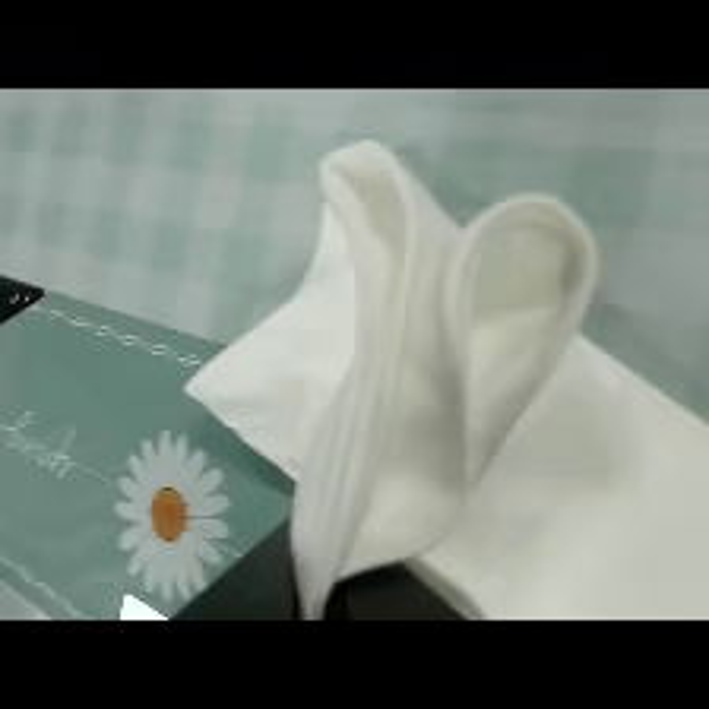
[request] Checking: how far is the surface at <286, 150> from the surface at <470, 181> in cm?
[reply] 14.7 centimetres.
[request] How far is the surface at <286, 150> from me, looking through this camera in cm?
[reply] 50.2 centimetres.
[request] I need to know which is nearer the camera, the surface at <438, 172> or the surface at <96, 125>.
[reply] The surface at <438, 172>.
